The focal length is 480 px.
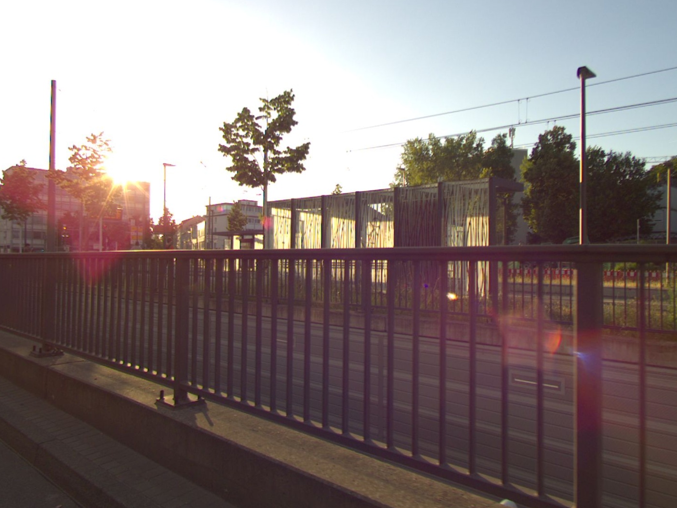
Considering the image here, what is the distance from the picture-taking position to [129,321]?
1389 cm

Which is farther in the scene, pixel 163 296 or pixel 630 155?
pixel 630 155

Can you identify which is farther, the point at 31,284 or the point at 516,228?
the point at 31,284

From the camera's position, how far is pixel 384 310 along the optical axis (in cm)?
909

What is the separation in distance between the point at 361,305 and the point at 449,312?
171 centimetres

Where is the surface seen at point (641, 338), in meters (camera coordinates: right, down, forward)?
(3.70, 1.00, 6.05)

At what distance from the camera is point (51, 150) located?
23213 millimetres

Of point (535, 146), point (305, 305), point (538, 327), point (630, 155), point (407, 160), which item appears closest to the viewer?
point (538, 327)

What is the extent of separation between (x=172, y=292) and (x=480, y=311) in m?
8.73

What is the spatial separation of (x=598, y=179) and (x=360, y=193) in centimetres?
5013

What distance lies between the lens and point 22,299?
5088 millimetres

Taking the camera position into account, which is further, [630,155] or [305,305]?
[630,155]

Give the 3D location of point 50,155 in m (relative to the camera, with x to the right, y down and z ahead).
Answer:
(-14.23, -4.73, 23.19)

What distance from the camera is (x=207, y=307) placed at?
1138 cm

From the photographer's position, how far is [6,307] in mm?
5372

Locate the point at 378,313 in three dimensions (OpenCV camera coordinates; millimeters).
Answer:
(744, 1068, 9054)

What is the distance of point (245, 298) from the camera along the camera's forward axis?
440 inches

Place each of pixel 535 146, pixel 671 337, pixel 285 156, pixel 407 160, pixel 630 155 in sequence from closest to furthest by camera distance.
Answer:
pixel 671 337 < pixel 285 156 < pixel 630 155 < pixel 535 146 < pixel 407 160

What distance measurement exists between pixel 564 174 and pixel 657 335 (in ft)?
195

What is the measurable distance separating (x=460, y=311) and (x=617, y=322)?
2.09m

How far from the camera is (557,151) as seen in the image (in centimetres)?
6313

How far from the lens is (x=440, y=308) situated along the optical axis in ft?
29.2

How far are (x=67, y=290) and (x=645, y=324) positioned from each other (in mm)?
6651
